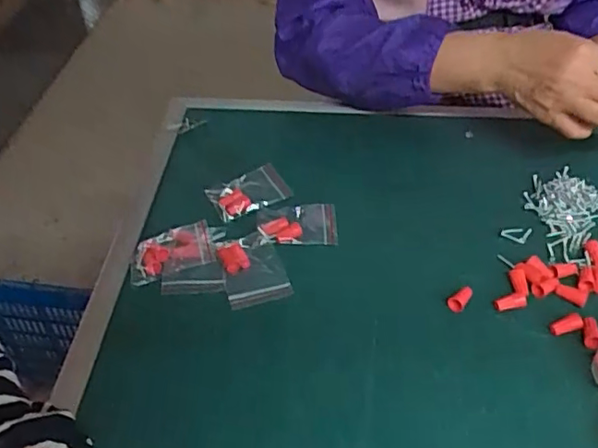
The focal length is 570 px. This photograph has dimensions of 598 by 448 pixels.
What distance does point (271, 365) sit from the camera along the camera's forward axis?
41.3 cm

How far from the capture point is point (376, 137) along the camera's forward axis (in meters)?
0.644

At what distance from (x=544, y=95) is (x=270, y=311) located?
1.040 feet

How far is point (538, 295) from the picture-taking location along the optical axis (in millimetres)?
449

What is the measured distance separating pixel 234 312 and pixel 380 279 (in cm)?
12.3

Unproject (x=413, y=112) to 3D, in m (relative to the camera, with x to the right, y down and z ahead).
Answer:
(0.136, -0.132, 0.672)

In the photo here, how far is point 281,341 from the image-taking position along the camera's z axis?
426mm

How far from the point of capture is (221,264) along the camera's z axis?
464 millimetres

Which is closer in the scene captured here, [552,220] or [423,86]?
[552,220]

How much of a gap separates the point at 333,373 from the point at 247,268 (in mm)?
113

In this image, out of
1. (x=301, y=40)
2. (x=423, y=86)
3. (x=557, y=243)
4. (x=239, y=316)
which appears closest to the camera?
(x=239, y=316)

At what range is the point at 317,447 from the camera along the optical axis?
1.192 feet

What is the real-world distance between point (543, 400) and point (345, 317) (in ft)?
0.487

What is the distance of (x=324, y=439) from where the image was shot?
367 mm

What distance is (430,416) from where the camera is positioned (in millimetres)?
374

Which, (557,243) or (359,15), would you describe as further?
(359,15)

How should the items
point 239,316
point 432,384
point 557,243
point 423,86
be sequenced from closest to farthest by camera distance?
point 432,384 < point 239,316 < point 557,243 < point 423,86

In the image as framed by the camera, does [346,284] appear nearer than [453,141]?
Yes

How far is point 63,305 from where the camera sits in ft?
3.355

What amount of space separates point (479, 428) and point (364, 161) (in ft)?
1.048

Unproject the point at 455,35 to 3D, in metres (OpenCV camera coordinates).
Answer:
(0.152, -0.183, 0.551)

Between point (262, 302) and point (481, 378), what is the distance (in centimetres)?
16.9

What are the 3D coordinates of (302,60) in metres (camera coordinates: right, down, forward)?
(0.004, -0.185, 0.642)
